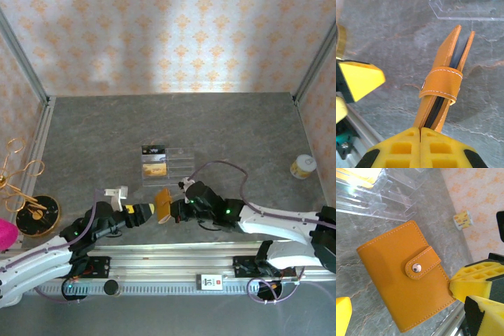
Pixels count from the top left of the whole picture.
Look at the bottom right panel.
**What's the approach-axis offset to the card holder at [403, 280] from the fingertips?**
About 2.0 inches along the axis.

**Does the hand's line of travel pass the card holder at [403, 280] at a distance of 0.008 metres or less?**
No.

